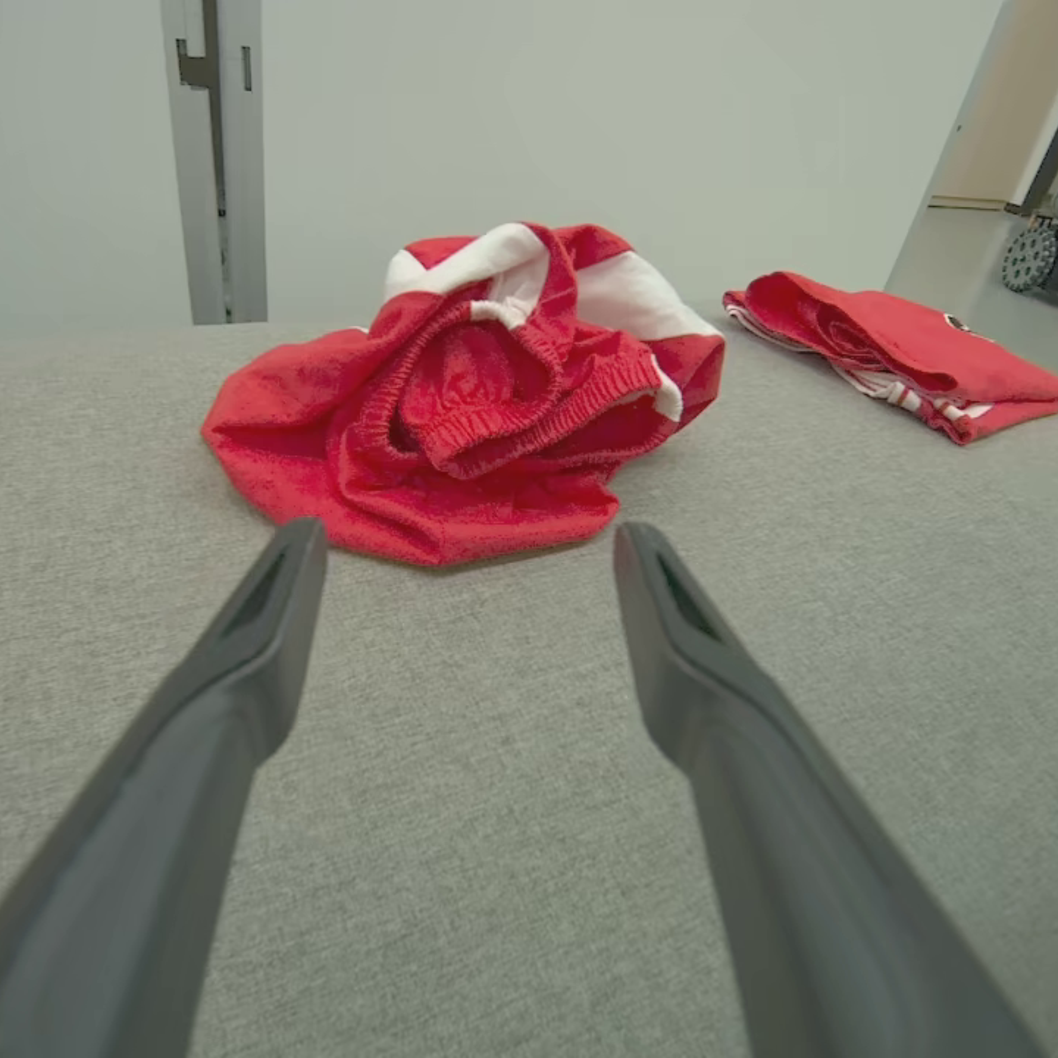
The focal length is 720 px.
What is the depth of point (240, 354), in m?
0.404
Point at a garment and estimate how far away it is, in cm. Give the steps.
Location: (900, 347)
Edge pixels: (761, 277), (1029, 419)
Span in the image = sqrt((1029 - 761)^2 + (419 - 277)^2) = 303 px
Actual span ≈ 19.1 cm
Depth = focal length * actual span / span in the image = 720 * 19.1 / 303 = 45.4 cm
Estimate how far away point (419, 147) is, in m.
0.724
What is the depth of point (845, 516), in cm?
32.7
